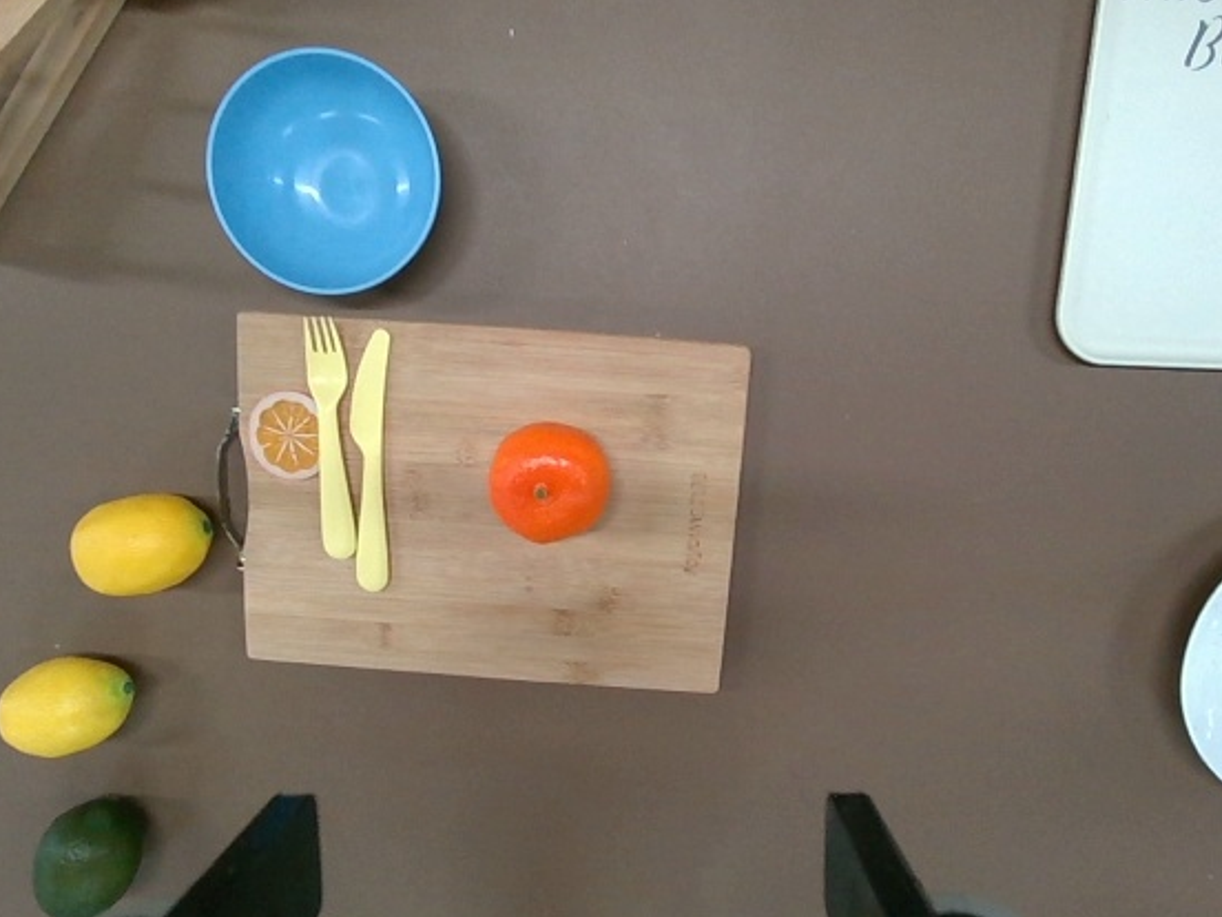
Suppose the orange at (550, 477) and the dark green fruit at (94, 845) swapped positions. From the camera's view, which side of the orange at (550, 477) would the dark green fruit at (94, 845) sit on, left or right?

Right.

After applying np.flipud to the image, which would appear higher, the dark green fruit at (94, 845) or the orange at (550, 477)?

The dark green fruit.

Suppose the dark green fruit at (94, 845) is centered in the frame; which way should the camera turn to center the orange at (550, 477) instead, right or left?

Right.

